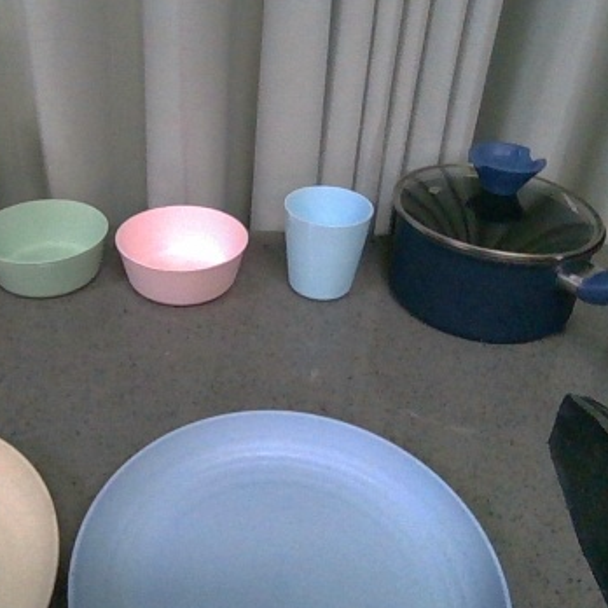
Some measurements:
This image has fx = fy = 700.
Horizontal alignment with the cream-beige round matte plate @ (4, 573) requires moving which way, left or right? Looks like left.
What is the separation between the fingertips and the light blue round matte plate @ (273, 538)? Around 33.4 centimetres, I'd say.
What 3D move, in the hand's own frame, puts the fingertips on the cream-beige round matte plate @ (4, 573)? The gripper should go 11.5 centimetres to the left, 26.4 centimetres down and 16.1 centimetres forward.
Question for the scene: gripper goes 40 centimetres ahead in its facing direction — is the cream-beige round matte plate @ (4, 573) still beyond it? no
